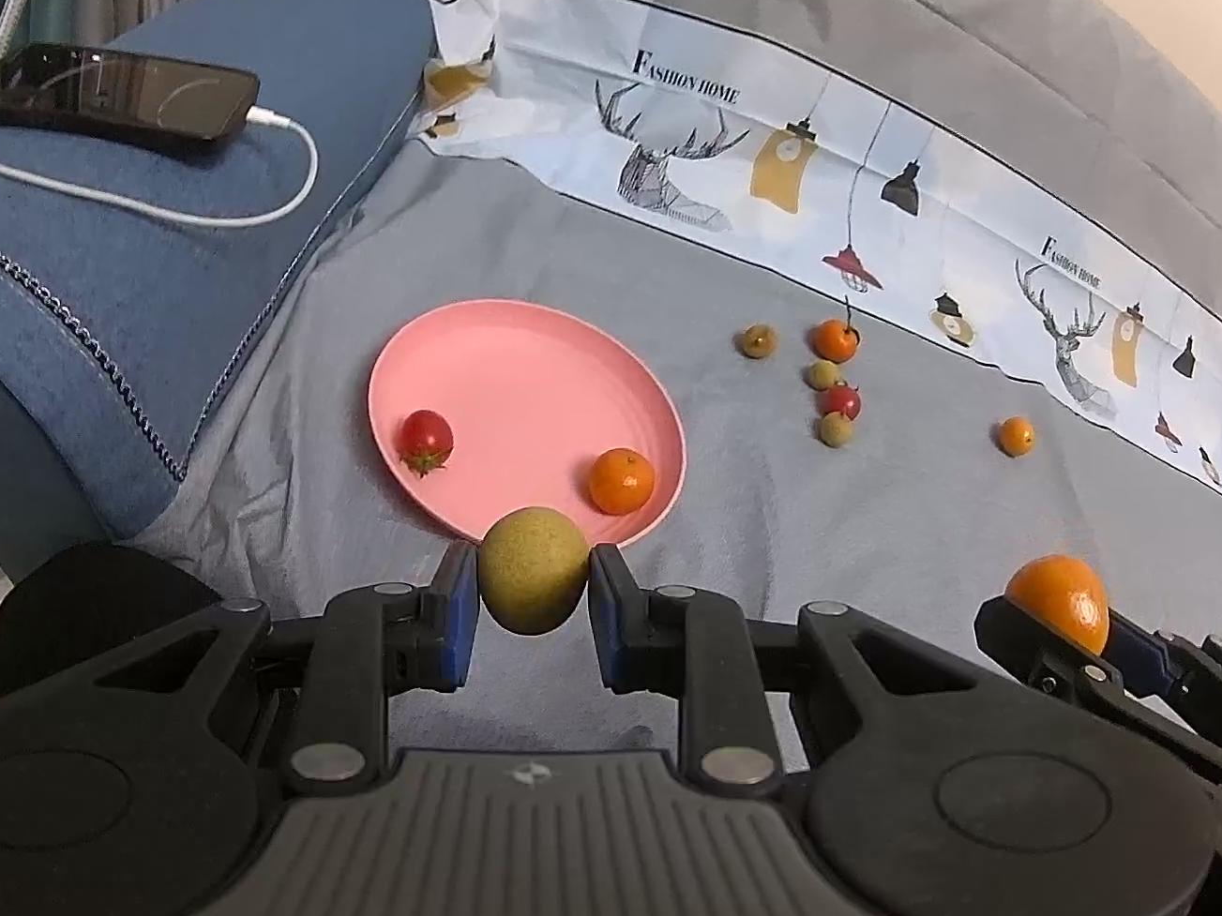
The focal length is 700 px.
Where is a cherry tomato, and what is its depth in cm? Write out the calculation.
Position in the image: (425, 438)
Edges: (403, 421), (445, 463)
Span in pixels = √((445 − 403)² + (463 − 421)²) = 59 px
Physical span ≈ 3.3 cm
Depth = focal length × physical span ÷ span in pixels = 700 × 3.3 ÷ 59 = 39.2 cm
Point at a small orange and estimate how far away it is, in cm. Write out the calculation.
Position in the image: (621, 481)
Edges: (585, 480), (658, 484)
Span in pixels = √((658 − 585)² + (484 − 480)²) = 73 px
Physical span ≈ 4.3 cm
Depth = focal length × physical span ÷ span in pixels = 700 × 4.3 ÷ 73 = 41.2 cm
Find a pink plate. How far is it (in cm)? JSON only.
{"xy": [517, 382], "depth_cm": 45.8}
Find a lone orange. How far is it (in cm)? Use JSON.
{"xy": [1017, 435], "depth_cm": 56.8}
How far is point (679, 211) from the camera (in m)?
0.683
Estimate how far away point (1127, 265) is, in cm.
72.8
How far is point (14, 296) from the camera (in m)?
0.212
